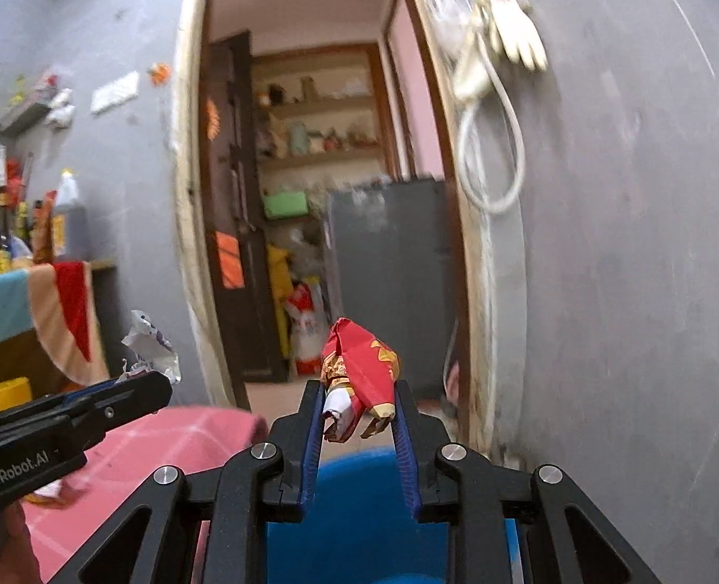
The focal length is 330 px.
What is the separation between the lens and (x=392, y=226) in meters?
1.103

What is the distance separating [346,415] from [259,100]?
7.153 feet

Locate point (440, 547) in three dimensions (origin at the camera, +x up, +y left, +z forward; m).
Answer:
(-0.360, -0.119, 0.345)

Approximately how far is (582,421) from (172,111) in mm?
1212

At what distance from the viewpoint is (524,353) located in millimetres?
789

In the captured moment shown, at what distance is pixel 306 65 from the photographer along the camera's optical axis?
1810 millimetres

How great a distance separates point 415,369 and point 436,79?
984 mm

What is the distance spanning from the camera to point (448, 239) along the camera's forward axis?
1.136 meters

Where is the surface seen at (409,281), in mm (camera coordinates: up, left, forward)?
(38, -175, 1136)

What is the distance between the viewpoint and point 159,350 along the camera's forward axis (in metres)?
0.156

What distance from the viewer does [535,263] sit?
2.313 feet

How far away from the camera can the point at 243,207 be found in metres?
1.467

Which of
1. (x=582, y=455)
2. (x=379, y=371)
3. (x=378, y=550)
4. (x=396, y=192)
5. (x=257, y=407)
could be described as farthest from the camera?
(x=257, y=407)

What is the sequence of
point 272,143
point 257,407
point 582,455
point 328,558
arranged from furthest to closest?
point 272,143 > point 257,407 > point 582,455 > point 328,558

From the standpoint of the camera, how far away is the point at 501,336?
0.785m

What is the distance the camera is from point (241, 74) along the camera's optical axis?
1.374 metres

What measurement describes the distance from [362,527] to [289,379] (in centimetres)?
132.6

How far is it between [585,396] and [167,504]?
0.722 metres

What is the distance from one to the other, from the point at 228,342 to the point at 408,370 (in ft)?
2.190

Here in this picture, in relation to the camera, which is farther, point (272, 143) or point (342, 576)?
point (272, 143)

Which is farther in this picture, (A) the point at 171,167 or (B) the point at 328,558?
(A) the point at 171,167

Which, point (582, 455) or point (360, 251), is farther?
point (360, 251)

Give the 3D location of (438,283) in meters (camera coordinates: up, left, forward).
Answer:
(0.033, -0.286, 1.150)
